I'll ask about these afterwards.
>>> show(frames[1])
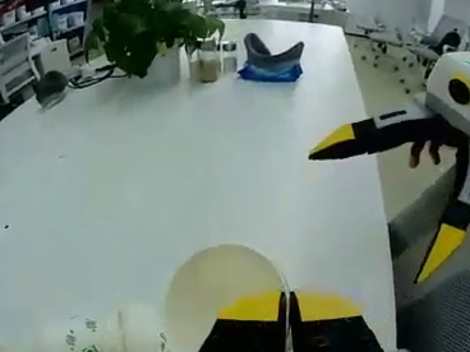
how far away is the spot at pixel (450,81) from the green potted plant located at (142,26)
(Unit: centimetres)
62.8
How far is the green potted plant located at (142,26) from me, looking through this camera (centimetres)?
55.0
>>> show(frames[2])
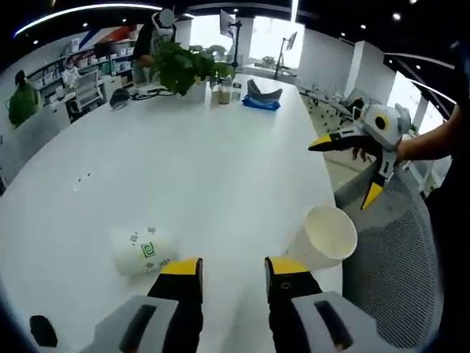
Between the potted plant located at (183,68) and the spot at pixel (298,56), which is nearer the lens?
potted plant located at (183,68)
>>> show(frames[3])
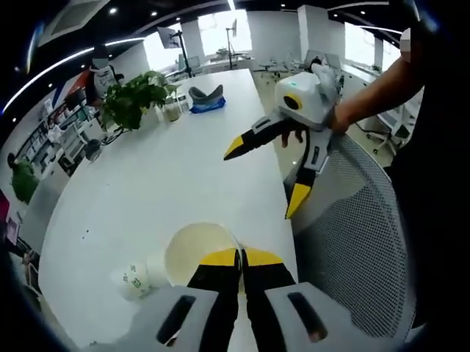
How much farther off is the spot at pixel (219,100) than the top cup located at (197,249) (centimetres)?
54.9
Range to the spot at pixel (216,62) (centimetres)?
274.1
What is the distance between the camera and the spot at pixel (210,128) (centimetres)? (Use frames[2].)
52.1
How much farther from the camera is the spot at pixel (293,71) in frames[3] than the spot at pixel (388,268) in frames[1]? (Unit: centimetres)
264.7
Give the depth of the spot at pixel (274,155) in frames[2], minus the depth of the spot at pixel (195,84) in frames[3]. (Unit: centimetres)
-80.2
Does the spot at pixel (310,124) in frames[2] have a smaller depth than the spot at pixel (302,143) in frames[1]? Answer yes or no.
no
